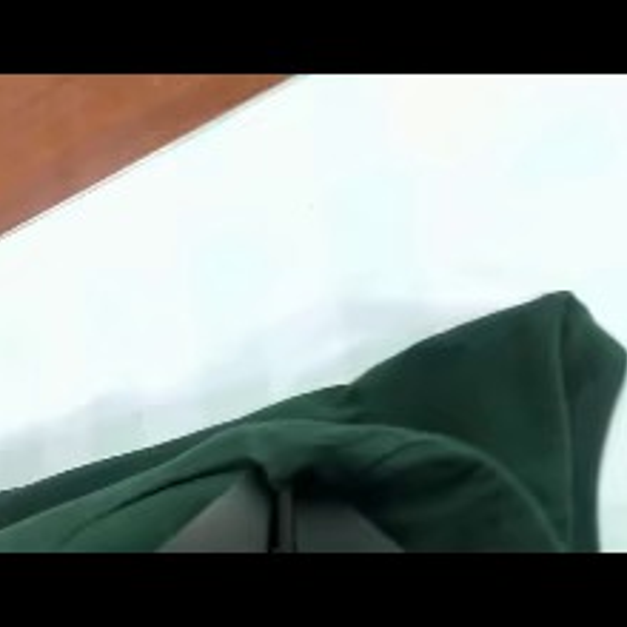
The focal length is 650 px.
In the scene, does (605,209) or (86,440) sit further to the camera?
(86,440)

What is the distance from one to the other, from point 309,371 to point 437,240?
0.075 metres

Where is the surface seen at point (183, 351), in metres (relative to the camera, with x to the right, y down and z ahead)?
(-0.062, 0.019, 0.311)

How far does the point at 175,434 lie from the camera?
1.000ft

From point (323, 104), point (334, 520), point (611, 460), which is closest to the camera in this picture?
point (334, 520)

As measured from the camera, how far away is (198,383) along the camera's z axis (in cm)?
30.3

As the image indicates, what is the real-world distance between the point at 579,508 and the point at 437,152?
0.143 m

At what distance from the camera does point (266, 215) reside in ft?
0.993

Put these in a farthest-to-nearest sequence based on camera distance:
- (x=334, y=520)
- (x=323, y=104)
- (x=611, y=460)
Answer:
(x=323, y=104), (x=611, y=460), (x=334, y=520)

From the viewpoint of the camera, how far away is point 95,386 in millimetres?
335

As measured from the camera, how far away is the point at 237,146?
31.9 cm

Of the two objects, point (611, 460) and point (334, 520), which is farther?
point (611, 460)

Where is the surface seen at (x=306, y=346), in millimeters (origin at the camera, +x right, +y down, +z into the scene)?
(-3, 14, 279)

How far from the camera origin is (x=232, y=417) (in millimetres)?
292

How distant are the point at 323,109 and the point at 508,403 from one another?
15.5cm

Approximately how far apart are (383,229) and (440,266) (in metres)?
0.030

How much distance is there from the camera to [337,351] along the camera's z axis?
0.891 ft

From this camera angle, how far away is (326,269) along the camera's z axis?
282mm

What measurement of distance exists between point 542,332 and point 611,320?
22 millimetres

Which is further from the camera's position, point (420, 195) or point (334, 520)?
point (420, 195)

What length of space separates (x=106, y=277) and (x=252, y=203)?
0.314 feet

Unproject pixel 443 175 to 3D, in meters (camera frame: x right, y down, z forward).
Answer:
(0.051, -0.054, 0.265)

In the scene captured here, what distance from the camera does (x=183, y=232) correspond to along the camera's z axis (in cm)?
32.5
